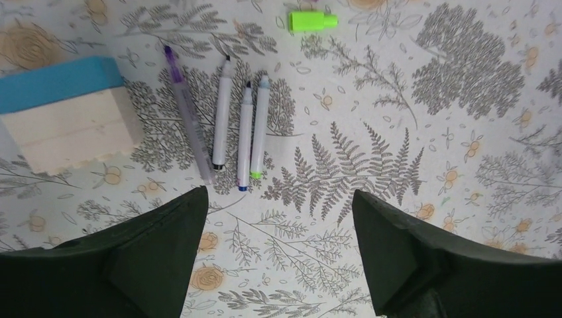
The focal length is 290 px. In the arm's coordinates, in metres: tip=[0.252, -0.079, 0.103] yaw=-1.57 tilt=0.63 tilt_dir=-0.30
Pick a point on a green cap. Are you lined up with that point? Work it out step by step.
Green cap: pixel (305, 20)
Going straight down, the gripper lands at: (256, 156)
Error right in the image: about 0.035 m
Error up in the image: about 0.101 m
Image right, in the arm's axes = (cos(yaw), sin(yaw)) = (cos(-1.57), sin(-1.57)) = (0.001, -1.000)
Image up, in the arm's axes = (-sin(yaw), cos(yaw)) = (1.000, 0.001)
Move = error right * image right + error up * image up = 0.035 * (0.001, -1.000) + 0.101 * (1.000, 0.001) = (0.101, -0.035) m
New position = tip + move = (0.252, -0.079) + (0.101, -0.035) = (0.353, -0.114) m
Length of the move = sqrt(0.101^2 + (-0.035)^2) = 0.107 m
Lined up (within 0.02 m)? 0.107 >= 0.02, so no
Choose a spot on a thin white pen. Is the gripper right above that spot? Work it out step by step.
Thin white pen: pixel (225, 84)
Going straight down, the gripper lands at: (256, 156)
Error right in the image: about -0.023 m
Error up in the image: about 0.056 m
Image right, in the arm's axes = (cos(yaw), sin(yaw)) = (cos(-1.57), sin(-1.57)) = (0.001, -1.000)
Image up, in the arm's axes = (-sin(yaw), cos(yaw)) = (1.000, 0.001)
Move = error right * image right + error up * image up = -0.023 * (0.001, -1.000) + 0.056 * (1.000, 0.001) = (0.056, 0.023) m
New position = tip + move = (0.252, -0.079) + (0.056, 0.023) = (0.308, -0.056) m
Length of the move = sqrt(0.056^2 + 0.023^2) = 0.061 m
Lined up (within 0.02 m)? 0.061 >= 0.02, so no
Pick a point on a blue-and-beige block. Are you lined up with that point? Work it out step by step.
Blue-and-beige block: pixel (69, 117)
Going straight down, the gripper lands at: (256, 156)
Error right in the image: about -0.118 m
Error up in the image: about 0.037 m
Image right, in the arm's axes = (cos(yaw), sin(yaw)) = (cos(-1.57), sin(-1.57)) = (0.001, -1.000)
Image up, in the arm's axes = (-sin(yaw), cos(yaw)) = (1.000, 0.001)
Move = error right * image right + error up * image up = -0.118 * (0.001, -1.000) + 0.037 * (1.000, 0.001) = (0.037, 0.118) m
New position = tip + move = (0.252, -0.079) + (0.037, 0.118) = (0.289, 0.039) m
Length of the move = sqrt(0.037^2 + 0.118^2) = 0.124 m
Lined up (within 0.02 m)? 0.124 >= 0.02, so no
